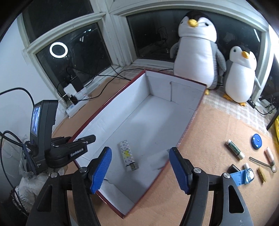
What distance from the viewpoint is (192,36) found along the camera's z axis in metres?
0.22

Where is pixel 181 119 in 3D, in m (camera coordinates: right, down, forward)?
(0.115, -0.002, 0.288)

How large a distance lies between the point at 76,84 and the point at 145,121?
34.5cm

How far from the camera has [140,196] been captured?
0.19m

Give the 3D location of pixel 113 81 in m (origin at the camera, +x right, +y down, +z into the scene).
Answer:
(-0.132, -0.196, 0.498)

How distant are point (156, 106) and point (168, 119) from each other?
0.213 ft

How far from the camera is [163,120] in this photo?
0.986ft

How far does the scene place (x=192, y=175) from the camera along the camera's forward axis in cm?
6.6

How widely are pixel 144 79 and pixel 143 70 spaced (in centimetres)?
2.9

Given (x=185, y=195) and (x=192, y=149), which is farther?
(x=192, y=149)

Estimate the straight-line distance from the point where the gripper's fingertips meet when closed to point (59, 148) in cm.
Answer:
12.7

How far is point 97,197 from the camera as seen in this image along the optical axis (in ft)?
0.66

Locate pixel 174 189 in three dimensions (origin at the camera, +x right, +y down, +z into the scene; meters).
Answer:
(0.074, 0.147, 0.188)

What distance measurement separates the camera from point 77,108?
1.349ft

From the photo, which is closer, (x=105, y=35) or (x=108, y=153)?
(x=108, y=153)

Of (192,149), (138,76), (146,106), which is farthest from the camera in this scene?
(146,106)

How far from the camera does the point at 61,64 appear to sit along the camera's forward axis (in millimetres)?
350

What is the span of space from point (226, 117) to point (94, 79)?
62.1 cm

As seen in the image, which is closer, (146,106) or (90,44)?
(146,106)

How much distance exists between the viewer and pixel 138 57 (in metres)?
0.57

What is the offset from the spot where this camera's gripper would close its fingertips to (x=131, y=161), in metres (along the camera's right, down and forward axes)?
(-0.021, 0.058, 0.106)

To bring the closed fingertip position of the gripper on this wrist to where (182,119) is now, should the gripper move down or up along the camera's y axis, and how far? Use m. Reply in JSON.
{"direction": "up", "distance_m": 0.039}

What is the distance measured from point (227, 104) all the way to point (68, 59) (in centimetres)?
69.6

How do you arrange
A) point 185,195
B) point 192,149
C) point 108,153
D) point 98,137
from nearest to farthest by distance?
point 108,153 < point 185,195 < point 192,149 < point 98,137

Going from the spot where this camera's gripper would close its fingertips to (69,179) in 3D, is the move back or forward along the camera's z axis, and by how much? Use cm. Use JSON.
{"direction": "back", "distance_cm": 6.9}

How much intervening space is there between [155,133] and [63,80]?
466 mm

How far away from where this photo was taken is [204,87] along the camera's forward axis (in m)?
0.22
